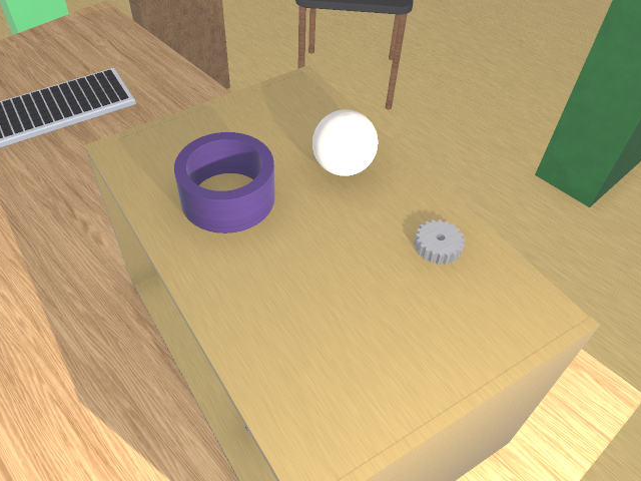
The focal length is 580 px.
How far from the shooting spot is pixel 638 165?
232.6cm

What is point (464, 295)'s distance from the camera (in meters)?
0.544

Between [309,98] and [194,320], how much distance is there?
1.132 feet

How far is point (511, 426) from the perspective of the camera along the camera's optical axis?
65.3 centimetres

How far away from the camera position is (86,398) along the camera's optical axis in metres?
0.746

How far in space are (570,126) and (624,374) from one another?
33.02 inches

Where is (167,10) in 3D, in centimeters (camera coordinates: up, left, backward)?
(84.8, 56.3, -210.2)

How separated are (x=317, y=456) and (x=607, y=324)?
5.453 ft

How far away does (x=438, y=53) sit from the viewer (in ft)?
9.171

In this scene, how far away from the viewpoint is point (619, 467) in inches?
61.34

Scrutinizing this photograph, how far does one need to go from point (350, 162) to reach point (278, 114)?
0.505ft

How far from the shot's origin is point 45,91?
114.1 centimetres

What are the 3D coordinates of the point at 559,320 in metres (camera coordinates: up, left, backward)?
(-0.071, -0.212, -0.531)

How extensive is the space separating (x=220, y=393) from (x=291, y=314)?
0.285 meters

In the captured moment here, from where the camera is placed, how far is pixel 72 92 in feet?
3.763

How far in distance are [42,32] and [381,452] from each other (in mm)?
1287

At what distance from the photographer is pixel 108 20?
135.6 cm

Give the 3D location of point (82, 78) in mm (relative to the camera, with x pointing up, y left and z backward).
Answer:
(336, 494, -1174)
